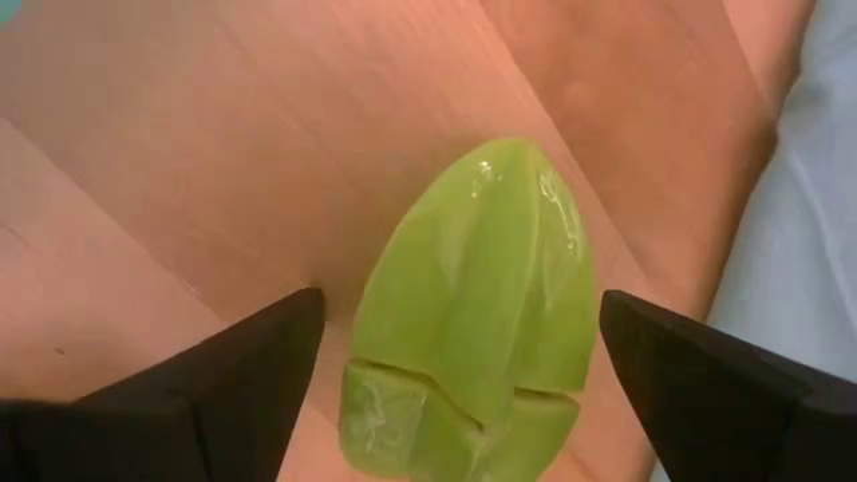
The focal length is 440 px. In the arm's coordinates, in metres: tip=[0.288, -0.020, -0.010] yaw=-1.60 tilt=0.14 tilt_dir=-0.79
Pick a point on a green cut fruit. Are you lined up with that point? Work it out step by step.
Green cut fruit: pixel (474, 327)
Spot straight below the gripper: (469, 312)
Offset right in the image ≈ -0.004 m
Offset up in the image ≈ 0.009 m (as if seen from straight overhead; perspective puts the point's pixel below the landing spot)
Image right, in the arm's axes = (cos(yaw), sin(yaw)) = (cos(-1.60), sin(-1.60)) = (-0.029, -1.000)
Image up, in the arm's axes = (-sin(yaw), cos(yaw)) = (1.000, -0.029)
Move = offset right × image right + offset up × image up = -0.004 × (-0.029, -1.000) + 0.009 × (1.000, -0.029) = (0.009, 0.004) m
New position = tip + move = (0.288, -0.020) + (0.009, 0.004) = (0.297, -0.016) m
Length of the move = √(0.009² + 0.004²) = 0.010 m
Lined up (within 0.02 m)? 0.010 < 0.02, so yes
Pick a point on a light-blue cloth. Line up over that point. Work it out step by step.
Light-blue cloth: pixel (784, 307)
Spot straight below the gripper: (469, 312)
Offset right in the image ≈ 0.092 m
Offset up in the image ≈ -0.004 m
Image right, in the arm's axes = (cos(yaw), sin(yaw)) = (cos(-1.60), sin(-1.60)) = (-0.029, -1.000)
Image up, in the arm's axes = (-sin(yaw), cos(yaw)) = (1.000, -0.029)
Move = offset right × image right + offset up × image up = 0.092 × (-0.029, -1.000) + (-0.004) × (1.000, -0.029) = (-0.007, -0.092) m
New position = tip + move = (0.288, -0.020) + (-0.007, -0.092) = (0.281, -0.112) m
Length of the move = √((-0.007)² + (-0.092)²) = 0.092 m
Lined up before the move (within 0.02 m)? 0.092 ≥ 0.02, so no
